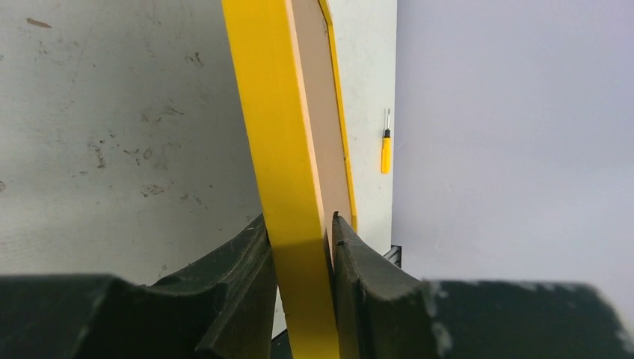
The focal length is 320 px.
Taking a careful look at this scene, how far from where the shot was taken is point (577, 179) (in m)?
0.662

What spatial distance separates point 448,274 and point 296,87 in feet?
2.766

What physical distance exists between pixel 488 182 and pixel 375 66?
0.375 metres

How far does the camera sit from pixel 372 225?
0.723 m

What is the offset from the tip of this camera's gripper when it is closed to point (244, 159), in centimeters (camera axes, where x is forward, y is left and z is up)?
(22.9, 7.8, 4.5)

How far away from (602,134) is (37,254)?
880mm

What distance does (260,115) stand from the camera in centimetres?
10.2

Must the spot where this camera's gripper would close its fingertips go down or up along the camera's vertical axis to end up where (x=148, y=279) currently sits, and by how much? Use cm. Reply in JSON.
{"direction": "down", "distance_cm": 6.9}

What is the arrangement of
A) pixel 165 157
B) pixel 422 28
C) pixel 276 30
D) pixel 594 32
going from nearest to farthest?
pixel 276 30 → pixel 165 157 → pixel 594 32 → pixel 422 28

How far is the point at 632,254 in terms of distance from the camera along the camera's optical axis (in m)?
0.627

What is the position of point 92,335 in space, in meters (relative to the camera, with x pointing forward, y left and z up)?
(0.031, 0.022, -0.015)

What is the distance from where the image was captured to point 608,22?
61.6 cm

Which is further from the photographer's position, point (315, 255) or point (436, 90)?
point (436, 90)

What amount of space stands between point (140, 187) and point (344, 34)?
0.439 metres

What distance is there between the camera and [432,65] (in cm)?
79.2

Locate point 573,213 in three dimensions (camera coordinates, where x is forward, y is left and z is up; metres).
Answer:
(0.670, -0.542, -0.063)

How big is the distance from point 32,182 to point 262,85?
21.2 centimetres

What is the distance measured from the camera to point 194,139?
319 millimetres

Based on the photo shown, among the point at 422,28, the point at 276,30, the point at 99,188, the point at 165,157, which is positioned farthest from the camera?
the point at 422,28

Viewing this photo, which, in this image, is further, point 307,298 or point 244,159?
point 244,159

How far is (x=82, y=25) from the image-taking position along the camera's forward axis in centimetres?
23.4

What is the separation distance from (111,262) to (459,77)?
30.71 inches

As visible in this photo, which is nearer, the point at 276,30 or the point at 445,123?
the point at 276,30

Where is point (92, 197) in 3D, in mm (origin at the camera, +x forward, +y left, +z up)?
(247, 172, -10)

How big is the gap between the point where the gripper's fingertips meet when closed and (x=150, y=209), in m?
0.198

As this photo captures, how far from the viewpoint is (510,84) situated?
70.9 centimetres

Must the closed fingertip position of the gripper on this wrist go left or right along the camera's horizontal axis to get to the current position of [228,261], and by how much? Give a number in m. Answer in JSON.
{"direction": "left", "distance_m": 0.019}
